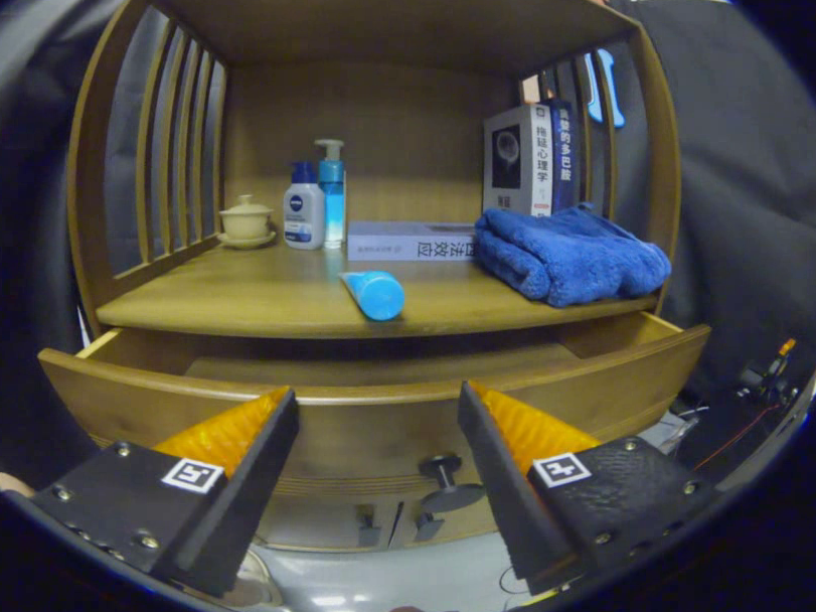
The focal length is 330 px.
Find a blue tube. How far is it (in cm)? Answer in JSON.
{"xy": [373, 293], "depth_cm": 21.0}
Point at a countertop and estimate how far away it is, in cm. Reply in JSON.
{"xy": [272, 300], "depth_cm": 25.4}
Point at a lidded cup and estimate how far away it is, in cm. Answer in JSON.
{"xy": [247, 219], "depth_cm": 43.4}
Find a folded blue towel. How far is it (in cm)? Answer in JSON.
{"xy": [569, 255], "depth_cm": 23.7}
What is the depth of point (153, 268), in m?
0.289
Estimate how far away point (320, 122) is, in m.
0.497
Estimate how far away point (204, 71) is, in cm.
35.7
